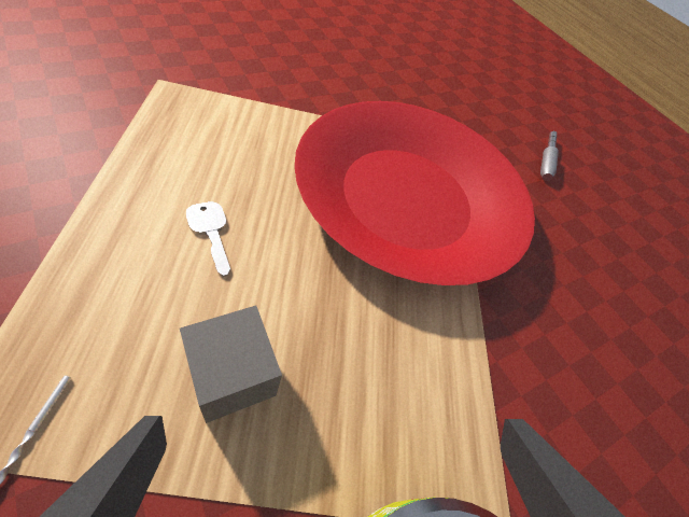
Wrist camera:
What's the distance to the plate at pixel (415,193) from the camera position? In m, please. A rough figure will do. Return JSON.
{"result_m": 0.28}
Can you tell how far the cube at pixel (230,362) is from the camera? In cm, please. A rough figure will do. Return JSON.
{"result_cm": 15}
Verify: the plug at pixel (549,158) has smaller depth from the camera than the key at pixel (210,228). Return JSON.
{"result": false}
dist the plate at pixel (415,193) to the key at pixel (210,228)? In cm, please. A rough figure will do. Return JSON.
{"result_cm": 14}
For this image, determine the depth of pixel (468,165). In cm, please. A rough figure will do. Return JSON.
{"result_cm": 30}
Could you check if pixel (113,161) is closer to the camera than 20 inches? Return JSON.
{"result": true}
